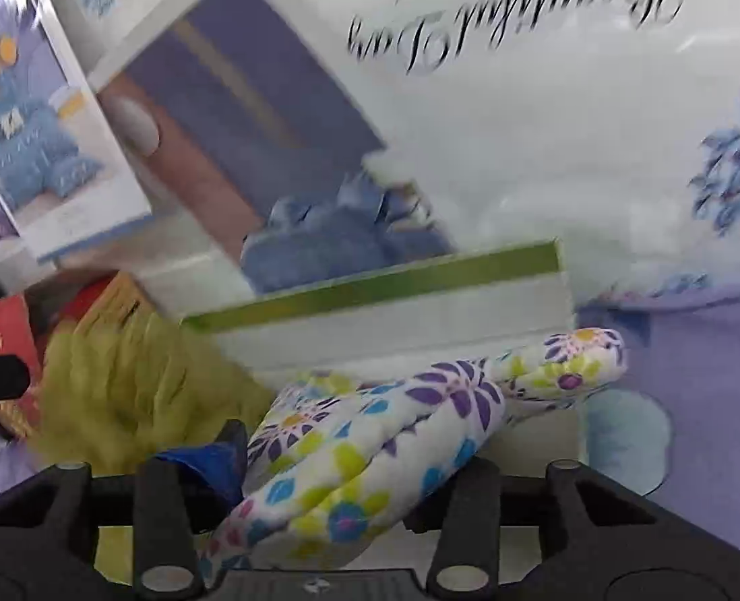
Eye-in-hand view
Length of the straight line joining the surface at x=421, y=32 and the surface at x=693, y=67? 5.3 inches
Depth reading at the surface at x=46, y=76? 10.6 inches
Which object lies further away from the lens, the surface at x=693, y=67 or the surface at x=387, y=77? The surface at x=387, y=77
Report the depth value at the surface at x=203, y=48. 8.6 inches
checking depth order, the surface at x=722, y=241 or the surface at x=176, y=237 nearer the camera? The surface at x=722, y=241
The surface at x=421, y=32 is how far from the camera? 8.6 inches
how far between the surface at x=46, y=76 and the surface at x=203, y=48 6.0 inches
